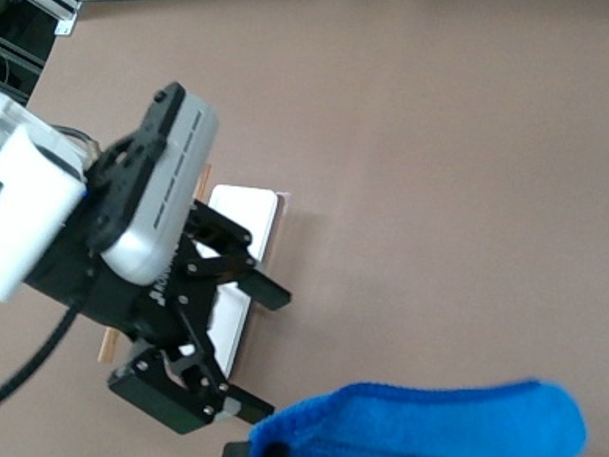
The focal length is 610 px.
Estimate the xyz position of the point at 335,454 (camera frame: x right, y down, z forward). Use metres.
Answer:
(0.009, 0.065, 0.172)

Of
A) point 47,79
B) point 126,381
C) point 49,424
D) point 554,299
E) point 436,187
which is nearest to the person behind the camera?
point 126,381

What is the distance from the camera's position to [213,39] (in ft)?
2.954

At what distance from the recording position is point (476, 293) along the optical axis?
22.53 inches

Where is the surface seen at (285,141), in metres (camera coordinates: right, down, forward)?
(-0.024, -0.107, 0.763)

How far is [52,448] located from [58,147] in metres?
0.651

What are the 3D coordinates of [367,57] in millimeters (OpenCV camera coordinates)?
(74, -202, 730)

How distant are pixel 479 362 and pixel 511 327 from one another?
1.67 inches

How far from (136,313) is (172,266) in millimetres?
39

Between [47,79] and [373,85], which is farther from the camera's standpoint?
[47,79]

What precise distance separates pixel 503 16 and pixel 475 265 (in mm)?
268

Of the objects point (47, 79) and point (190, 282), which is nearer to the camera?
point (190, 282)

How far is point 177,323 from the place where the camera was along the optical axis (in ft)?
1.237

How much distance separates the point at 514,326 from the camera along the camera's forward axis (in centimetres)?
54.4

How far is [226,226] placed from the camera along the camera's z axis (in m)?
0.445

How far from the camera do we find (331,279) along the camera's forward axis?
66.7 centimetres

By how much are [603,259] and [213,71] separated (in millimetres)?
586

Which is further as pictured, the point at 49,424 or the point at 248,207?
the point at 49,424

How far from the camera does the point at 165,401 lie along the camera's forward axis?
1.226ft

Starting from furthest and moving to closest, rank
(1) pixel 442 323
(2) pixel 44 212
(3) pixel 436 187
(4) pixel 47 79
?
(4) pixel 47 79, (3) pixel 436 187, (1) pixel 442 323, (2) pixel 44 212

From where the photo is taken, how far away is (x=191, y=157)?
1.178 ft

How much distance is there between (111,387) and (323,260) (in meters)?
0.344

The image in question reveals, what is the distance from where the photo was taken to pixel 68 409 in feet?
2.752
